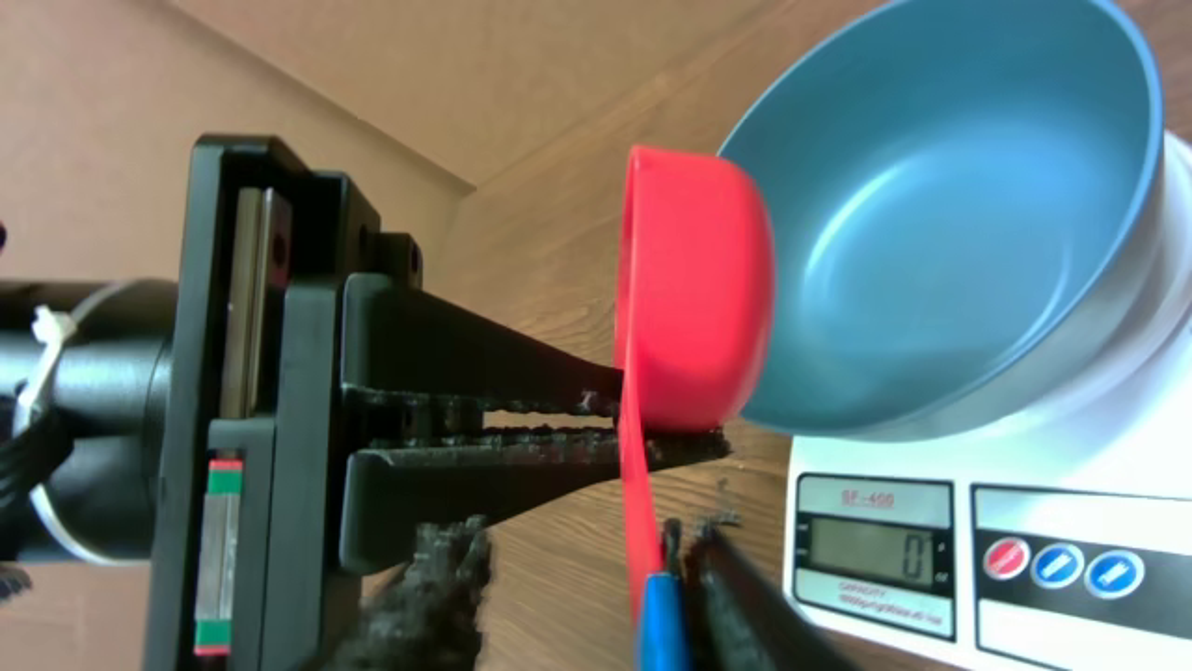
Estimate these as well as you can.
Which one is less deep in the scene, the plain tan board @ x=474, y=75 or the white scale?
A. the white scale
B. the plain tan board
A.
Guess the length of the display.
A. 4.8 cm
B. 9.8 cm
A.
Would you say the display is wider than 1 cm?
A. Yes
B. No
A.
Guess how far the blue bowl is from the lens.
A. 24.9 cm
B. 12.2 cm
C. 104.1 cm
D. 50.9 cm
A.
